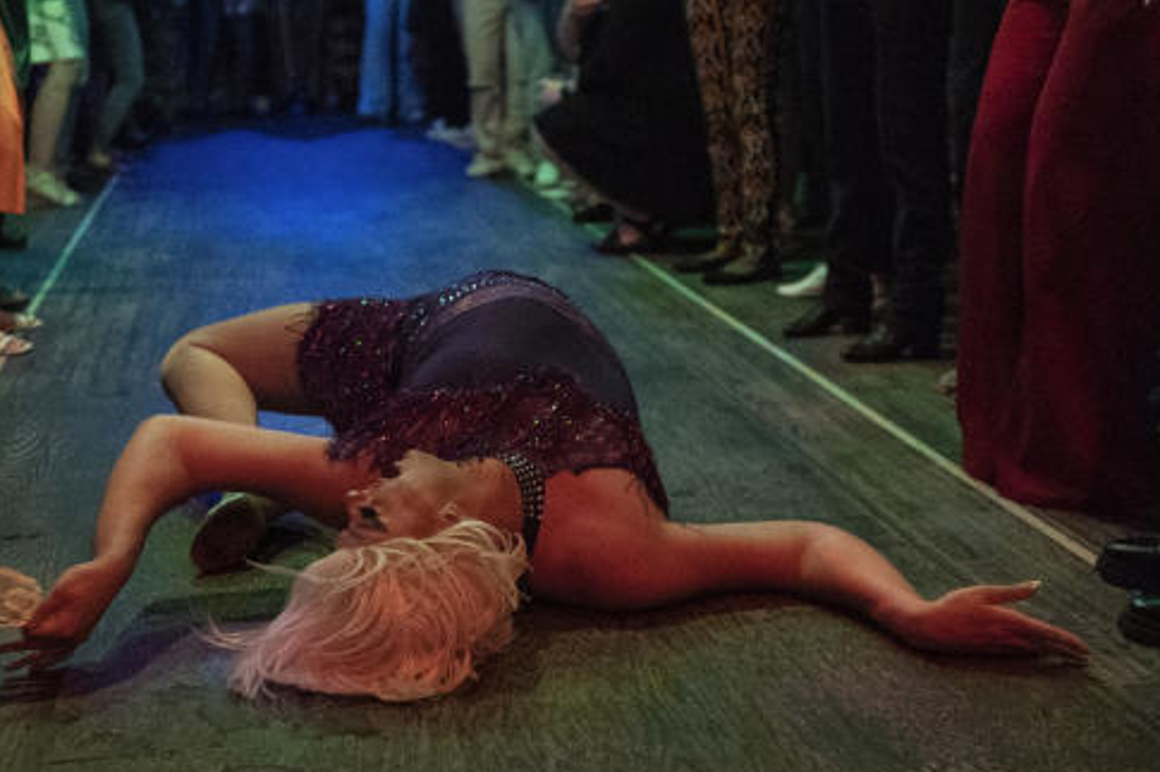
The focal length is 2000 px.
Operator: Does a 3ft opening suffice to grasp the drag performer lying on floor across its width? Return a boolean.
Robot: true
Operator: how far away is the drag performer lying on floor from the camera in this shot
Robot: ~6.5ft
